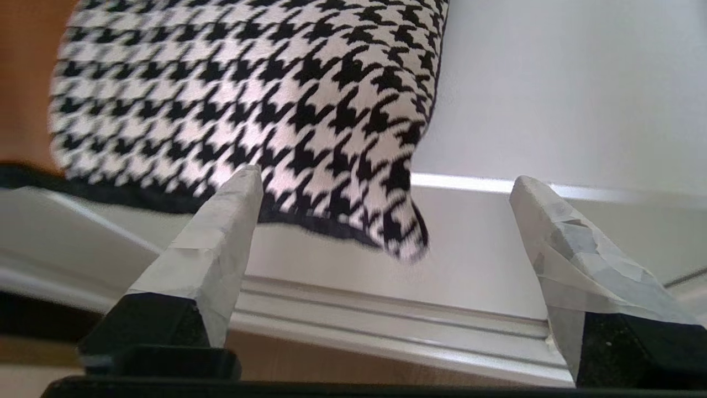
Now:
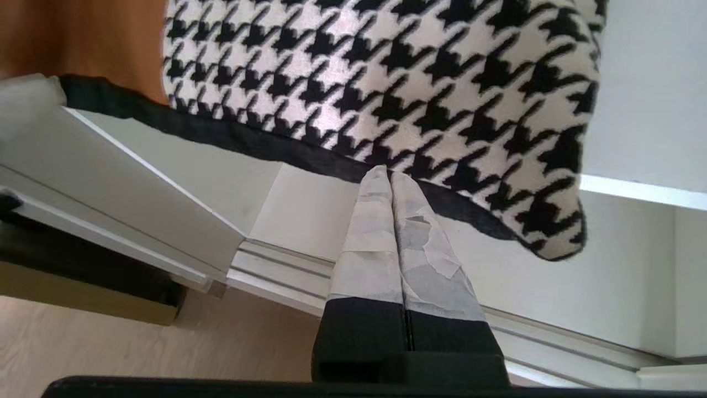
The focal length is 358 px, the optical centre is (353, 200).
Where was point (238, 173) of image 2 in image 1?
hidden
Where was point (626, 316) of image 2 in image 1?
[534, 293]
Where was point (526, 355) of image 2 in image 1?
[456, 340]
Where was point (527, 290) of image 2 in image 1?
[453, 282]
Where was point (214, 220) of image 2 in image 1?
[149, 253]
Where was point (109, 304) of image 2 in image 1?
[36, 356]
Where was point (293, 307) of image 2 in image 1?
[239, 329]
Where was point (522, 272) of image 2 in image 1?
[447, 267]
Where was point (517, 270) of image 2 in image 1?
[442, 265]
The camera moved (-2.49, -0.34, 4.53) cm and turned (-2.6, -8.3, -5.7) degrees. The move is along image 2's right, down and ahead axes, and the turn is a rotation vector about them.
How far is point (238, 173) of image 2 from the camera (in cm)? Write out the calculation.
Same point in image 1: hidden, so can't triangulate
Estimated depth ≈ 68.8 cm
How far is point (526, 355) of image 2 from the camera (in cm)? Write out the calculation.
Same point in image 1: (456, 340)
Lens distortion: small
Without the rotation = (456, 340) rotated by (2.6, 8.3, 5.7) degrees = (498, 341)
Shift in x = 498 − 526 = -28 px
Pixels from centre = 498 − 353 = 145 px
Depth = (focal length × move right − pixels from centre × move ahead) ÷ shift = (358 × (-2.49) − 145 × 4.53) ÷ (-28) = (-891.42 − 656.85) ÷ (-28) = -1548.27 ÷ (-28) = 55.3 cm
